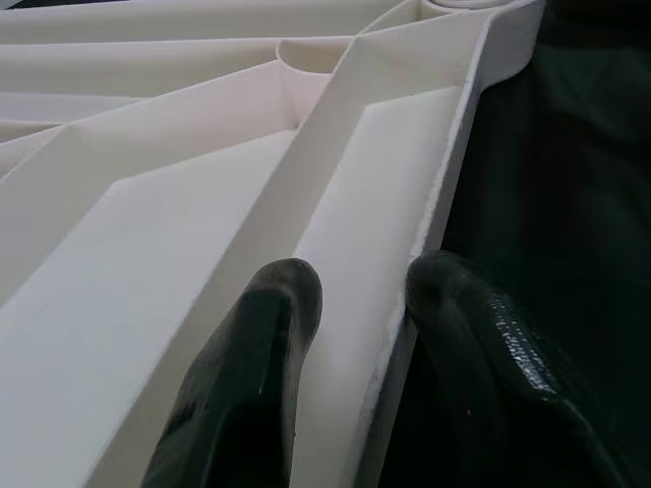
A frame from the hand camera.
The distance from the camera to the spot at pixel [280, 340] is 6.5 centimeters.
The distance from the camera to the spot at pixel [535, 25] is 21.0 centimeters.
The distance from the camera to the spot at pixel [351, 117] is 20.7 centimeters.
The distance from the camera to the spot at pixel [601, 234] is 15.2 centimeters.
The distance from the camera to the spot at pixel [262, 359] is 6.1 centimeters.
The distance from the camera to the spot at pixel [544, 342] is 6.5 centimeters.
